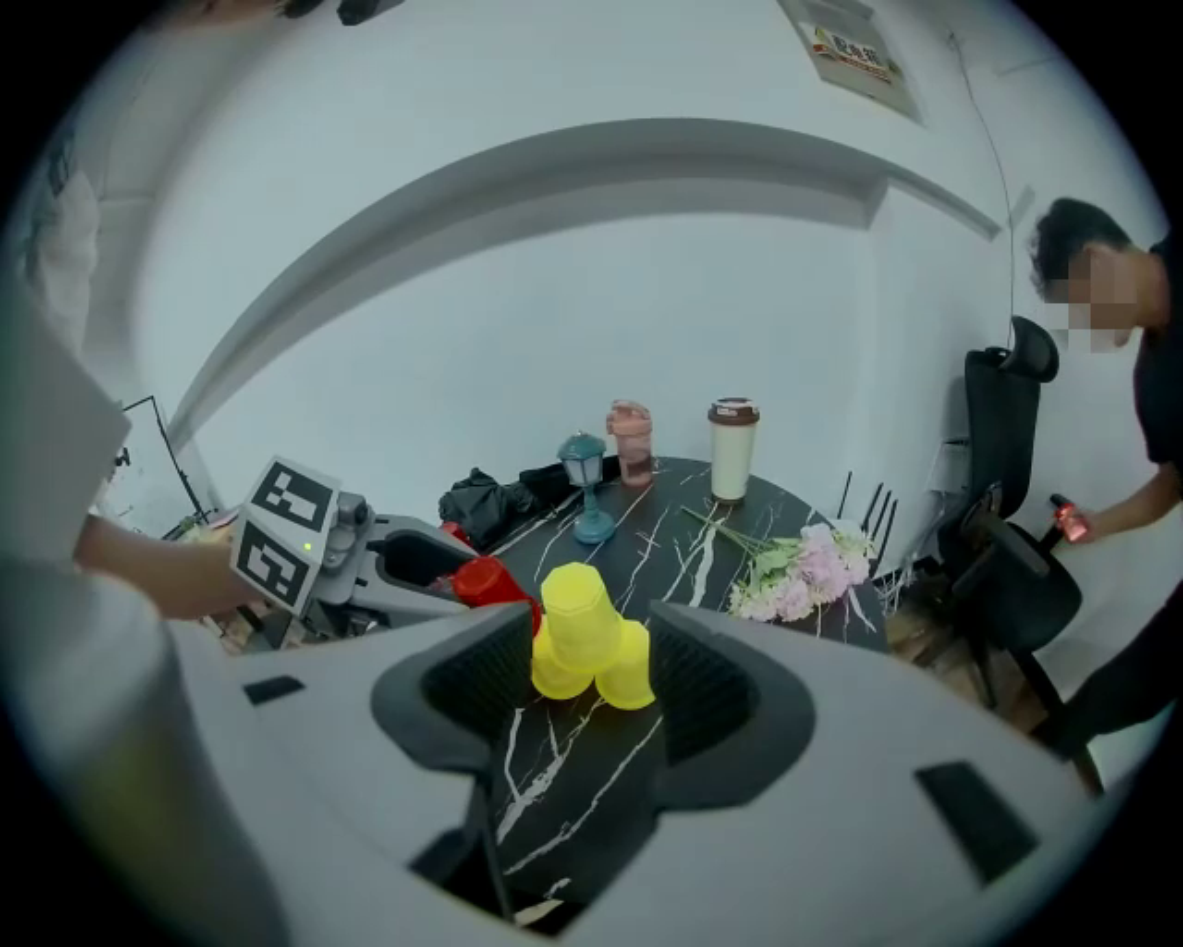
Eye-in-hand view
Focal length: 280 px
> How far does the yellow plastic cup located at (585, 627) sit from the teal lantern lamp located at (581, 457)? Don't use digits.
Twenty-five centimetres.
